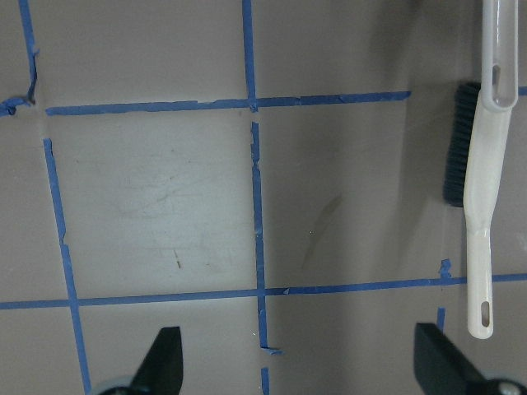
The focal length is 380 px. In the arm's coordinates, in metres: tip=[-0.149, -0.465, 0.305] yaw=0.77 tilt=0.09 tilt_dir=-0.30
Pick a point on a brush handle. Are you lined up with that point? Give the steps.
Brush handle: at (491, 125)
Going straight down, the gripper lands at: (266, 197)
Offset right in the image ~ 0.238 m
Offset up in the image ~ 0.081 m
Image right, in the arm's axes = (cos(yaw), sin(yaw)) = (cos(0.77), sin(0.77)) = (0.718, 0.696)
Image up, in the arm's axes = (-sin(yaw), cos(yaw)) = (-0.696, 0.718)
Move = offset right * image right + offset up * image up = 0.238 * (0.718, 0.696) + 0.081 * (-0.696, 0.718) = (0.115, 0.224) m
Target = tip + move = (-0.149, -0.465) + (0.115, 0.224) = (-0.034, -0.241) m
Length of the move = sqrt(0.115**2 + 0.224**2) = 0.252 m
Lined up (within 0.02 m)? 0.252 >= 0.02, so no
